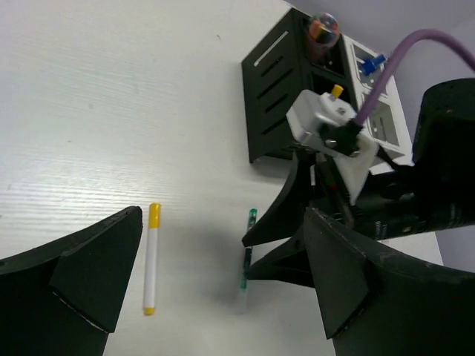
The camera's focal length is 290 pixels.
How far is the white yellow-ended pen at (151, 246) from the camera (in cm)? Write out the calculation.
Actual size ≈ 12.3 cm
Edges: (148, 315), (154, 203)
Apparent size = √((154 - 148)² + (315 - 203)²) = 112 px
Depth = focal length × actual size / apparent size = 290 × 12.3 / 112 = 31.8 cm
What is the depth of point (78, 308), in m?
0.090
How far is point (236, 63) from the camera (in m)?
0.498
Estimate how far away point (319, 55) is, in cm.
41.5
